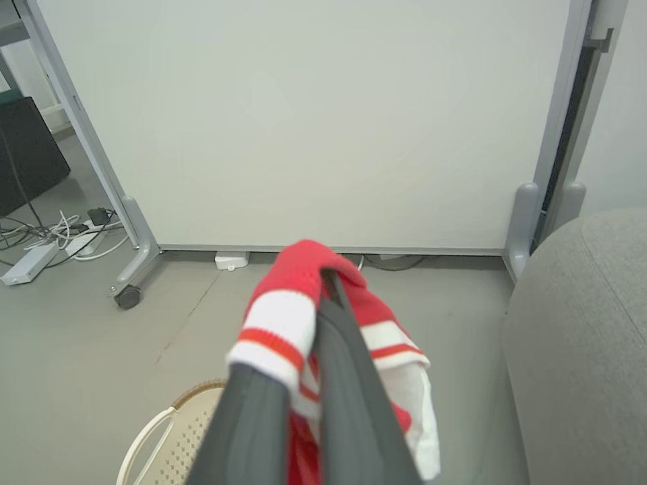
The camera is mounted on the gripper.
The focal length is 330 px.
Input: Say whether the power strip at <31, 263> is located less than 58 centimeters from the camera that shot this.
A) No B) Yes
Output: A) No
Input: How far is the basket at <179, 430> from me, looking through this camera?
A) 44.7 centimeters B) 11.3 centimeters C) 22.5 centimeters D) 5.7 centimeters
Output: A) 44.7 centimeters
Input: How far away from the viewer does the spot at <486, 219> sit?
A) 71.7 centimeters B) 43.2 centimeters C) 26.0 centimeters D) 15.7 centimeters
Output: A) 71.7 centimeters
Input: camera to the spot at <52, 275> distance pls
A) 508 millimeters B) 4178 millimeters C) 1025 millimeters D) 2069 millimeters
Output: C) 1025 millimeters
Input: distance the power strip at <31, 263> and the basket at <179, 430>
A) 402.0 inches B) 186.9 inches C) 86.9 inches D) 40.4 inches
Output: D) 40.4 inches
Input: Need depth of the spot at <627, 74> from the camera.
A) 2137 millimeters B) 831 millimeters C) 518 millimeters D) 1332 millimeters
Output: C) 518 millimeters
